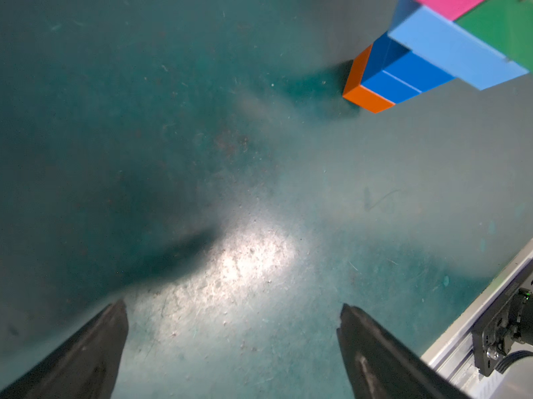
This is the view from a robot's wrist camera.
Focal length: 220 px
Moving straight along its axis, the tool tip reaches the level of the orange brick at (358,94) after eleven centimetres.
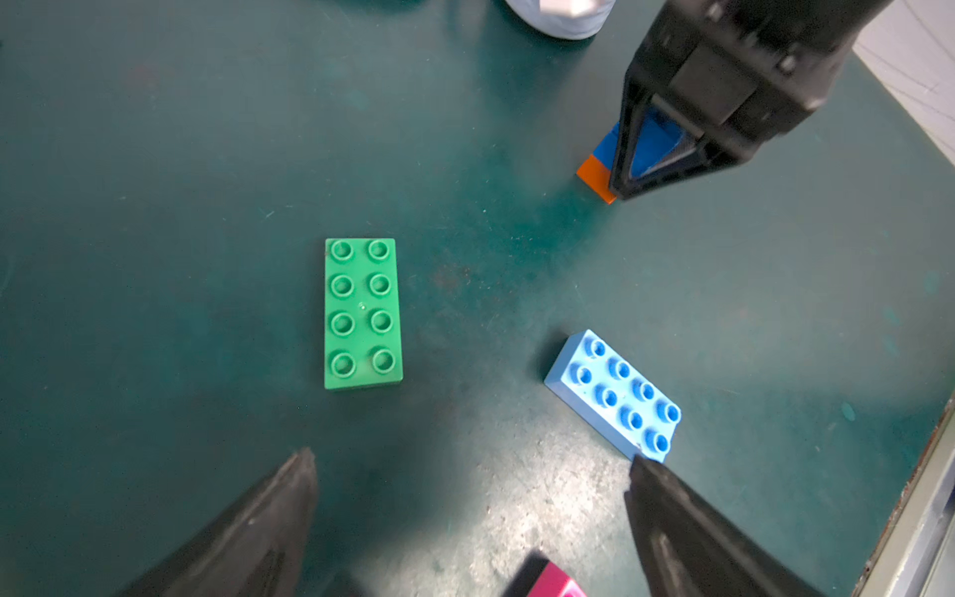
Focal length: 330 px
Moving straight along its axis, the tool tip reaches the level of the light blue brick at (592,378) after six centimetres.
